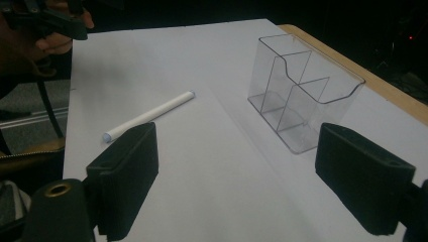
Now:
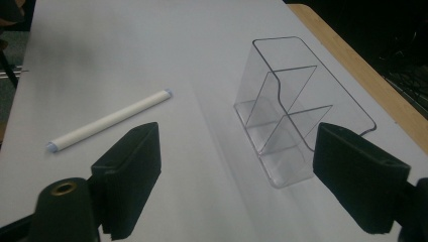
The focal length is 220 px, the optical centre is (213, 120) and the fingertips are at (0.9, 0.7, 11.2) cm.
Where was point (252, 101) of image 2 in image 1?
[262, 94]
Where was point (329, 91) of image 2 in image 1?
[325, 67]
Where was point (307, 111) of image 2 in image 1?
[312, 81]
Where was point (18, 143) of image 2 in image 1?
[78, 137]
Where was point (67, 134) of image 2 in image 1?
[117, 126]
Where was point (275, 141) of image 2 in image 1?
[286, 120]
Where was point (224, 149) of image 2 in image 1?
[246, 131]
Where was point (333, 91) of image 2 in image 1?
[328, 67]
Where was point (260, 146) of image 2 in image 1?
[276, 125]
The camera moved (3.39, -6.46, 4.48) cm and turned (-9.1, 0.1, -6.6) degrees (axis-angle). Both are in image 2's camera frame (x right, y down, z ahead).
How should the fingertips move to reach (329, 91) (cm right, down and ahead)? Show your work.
Same point in image 1: (325, 67)
Lens distortion: small
With the camera's turn undone = (325, 67) rotated by (9.1, -0.1, 6.6) degrees = (338, 43)
Disparity in y = 43 - 91 = -48 px
Pixels from centre = 43 - 120 = -77 px
Depth = (focal length * move down - pixels from centre * move ahead) / disparity = (220 * (-6.46) - (-77) * 4.48) / (-48) = (-1421.2 - (-344.96)) / (-48) = -1076.24 / (-48) = 22.4 cm
Right of the camera = (x - centre x) * depth / focal length = (329 - 213) * 22.4 / 220 = 11.8 cm
Down from the camera = (y - centre y) * depth / focal length = (91 - 120) * 22.4 / 220 = -3.0 cm
From the fingertips = (right, down, depth) - fingertips = (11.8, -3.0, 22.4) - (0.9, 0.7, 11.2) = (10.9, -3.7, 11.2) cm
Between the fingers? no
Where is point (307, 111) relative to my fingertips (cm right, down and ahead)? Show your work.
Same point in image 1: (312, 81)
Lens distortion: small
With the camera's turn undone = (312, 81) rotated by (9.1, -0.1, 6.6) degrees = (321, 56)
Disparity in y = 56 - 111 = -55 px
Pixels from centre = 56 - 120 = -64 px
Depth = (focal length * move down - pixels from centre * move ahead) / disparity = (220 * (-6.46) - (-64) * 4.48) / (-55) = (-1421.2 - (-286.72)) / (-55) = -1134.48 / (-55) = 20.6 cm
Right of the camera = (x - centre x) * depth / focal length = (307 - 213) * 20.6 / 220 = 8.8 cm
Down from the camera = (y - centre y) * depth / focal length = (111 - 120) * 20.6 / 220 = -0.8 cm
From the fingertips = (right, down, depth) - fingertips = (8.8, -0.8, 20.6) - (0.9, 0.7, 11.2) = (7.9, -1.5, 9.4) cm
Between the fingers? no
